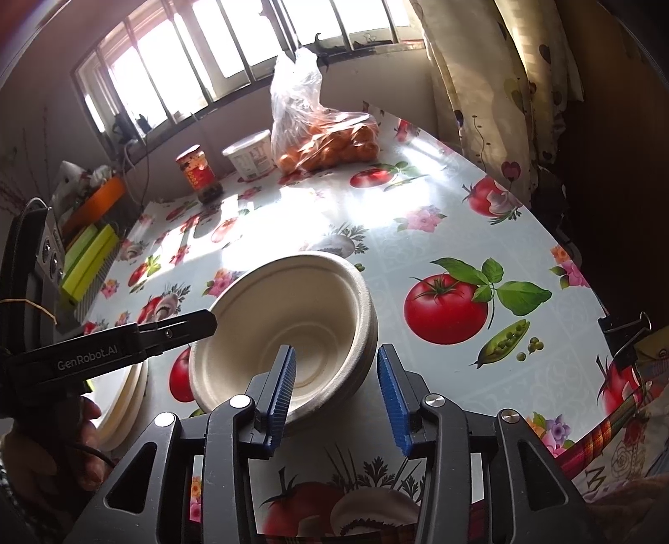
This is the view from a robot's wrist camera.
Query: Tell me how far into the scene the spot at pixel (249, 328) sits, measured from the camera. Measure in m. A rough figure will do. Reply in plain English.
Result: The depth of the spot at pixel (249, 328) is 0.19 m.
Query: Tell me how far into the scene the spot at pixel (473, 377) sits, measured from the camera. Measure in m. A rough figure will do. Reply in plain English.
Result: The depth of the spot at pixel (473, 377) is 0.14 m.
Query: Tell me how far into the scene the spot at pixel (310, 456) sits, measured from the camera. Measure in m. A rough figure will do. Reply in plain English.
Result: The depth of the spot at pixel (310, 456) is 0.14 m.
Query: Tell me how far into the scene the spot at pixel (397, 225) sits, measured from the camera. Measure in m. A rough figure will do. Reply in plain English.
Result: The depth of the spot at pixel (397, 225) is 0.27 m.
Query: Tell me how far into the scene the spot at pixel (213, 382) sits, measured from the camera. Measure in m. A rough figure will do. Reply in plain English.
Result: The depth of the spot at pixel (213, 382) is 0.15 m.
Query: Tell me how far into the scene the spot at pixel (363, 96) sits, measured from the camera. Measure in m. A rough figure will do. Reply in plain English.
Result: The depth of the spot at pixel (363, 96) is 0.59 m.
